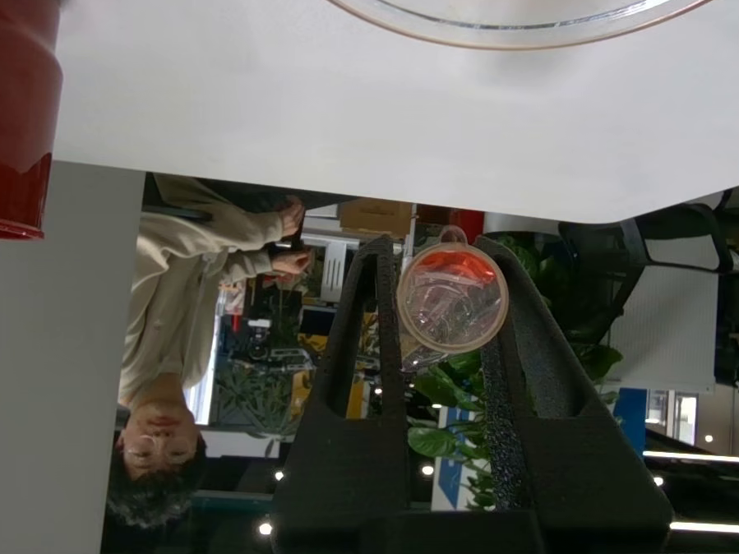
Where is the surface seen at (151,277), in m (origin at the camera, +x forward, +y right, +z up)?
(1.217, -0.490, -0.001)

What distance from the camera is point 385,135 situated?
317 mm

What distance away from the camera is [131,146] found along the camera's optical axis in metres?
0.414

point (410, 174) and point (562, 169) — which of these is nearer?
point (562, 169)

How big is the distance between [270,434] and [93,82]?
3760 millimetres

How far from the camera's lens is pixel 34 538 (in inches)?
29.85

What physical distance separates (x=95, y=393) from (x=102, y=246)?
0.715ft

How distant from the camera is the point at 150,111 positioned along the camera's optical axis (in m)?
0.325

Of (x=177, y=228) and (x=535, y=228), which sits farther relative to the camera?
(x=535, y=228)

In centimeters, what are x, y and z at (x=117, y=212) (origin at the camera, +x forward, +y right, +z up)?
(81.6, -38.1, 9.8)

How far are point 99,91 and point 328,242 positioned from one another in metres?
2.670

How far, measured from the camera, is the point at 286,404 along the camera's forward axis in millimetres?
3777

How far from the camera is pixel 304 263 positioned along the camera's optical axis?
5.774ft

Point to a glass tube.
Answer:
(453,307)

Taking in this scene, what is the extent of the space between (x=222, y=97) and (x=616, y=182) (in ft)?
0.857

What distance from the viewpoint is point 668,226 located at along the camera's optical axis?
1.939 m

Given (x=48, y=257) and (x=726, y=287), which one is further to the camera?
(x=726, y=287)

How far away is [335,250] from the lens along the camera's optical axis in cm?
303.1
